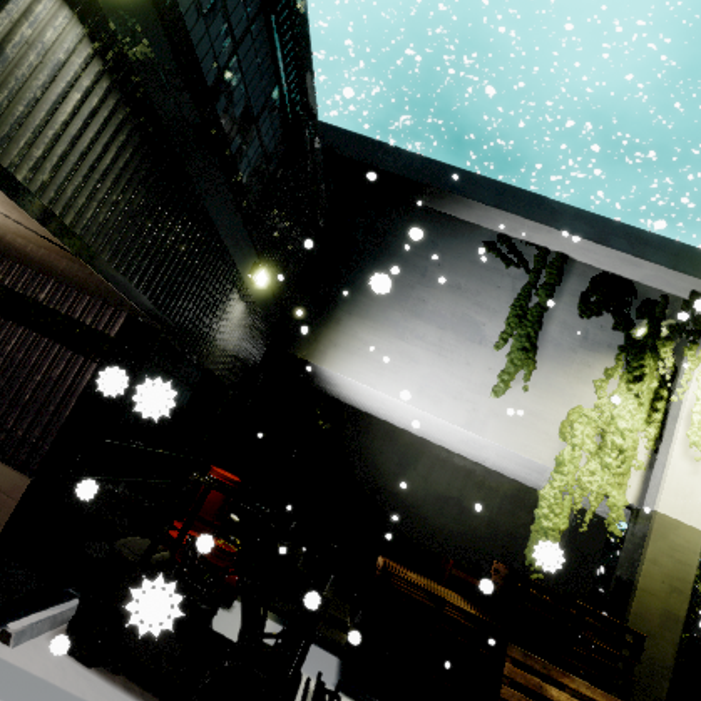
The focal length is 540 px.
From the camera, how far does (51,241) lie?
3603 mm

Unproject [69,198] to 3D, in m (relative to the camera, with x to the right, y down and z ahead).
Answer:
(-2.26, -1.23, 4.04)

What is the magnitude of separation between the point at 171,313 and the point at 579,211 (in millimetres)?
10121

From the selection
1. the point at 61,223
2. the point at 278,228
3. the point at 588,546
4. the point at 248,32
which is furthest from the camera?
the point at 588,546

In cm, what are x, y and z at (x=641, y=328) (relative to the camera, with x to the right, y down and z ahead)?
(671, -58, 1309)

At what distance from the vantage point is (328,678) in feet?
30.2

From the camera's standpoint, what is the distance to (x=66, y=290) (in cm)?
572

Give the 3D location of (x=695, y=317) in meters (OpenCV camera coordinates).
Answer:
(7.61, -0.82, 12.60)

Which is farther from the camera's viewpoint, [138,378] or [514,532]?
[514,532]

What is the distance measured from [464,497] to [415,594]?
665 cm

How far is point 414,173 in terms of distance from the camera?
13.0m

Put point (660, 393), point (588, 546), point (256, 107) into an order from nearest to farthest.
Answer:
point (256, 107) < point (660, 393) < point (588, 546)

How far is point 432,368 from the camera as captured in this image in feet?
42.2

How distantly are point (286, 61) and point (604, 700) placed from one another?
1028 centimetres

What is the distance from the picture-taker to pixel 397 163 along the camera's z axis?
43.0ft

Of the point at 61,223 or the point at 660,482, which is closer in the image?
the point at 61,223

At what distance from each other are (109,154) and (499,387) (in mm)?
10318

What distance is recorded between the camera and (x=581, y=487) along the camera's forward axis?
12.2 metres

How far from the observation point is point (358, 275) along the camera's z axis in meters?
13.4

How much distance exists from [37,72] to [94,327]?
2.93 m

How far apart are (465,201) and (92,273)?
10.6 metres

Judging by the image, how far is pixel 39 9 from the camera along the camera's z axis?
10.1ft

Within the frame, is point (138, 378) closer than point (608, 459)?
Yes
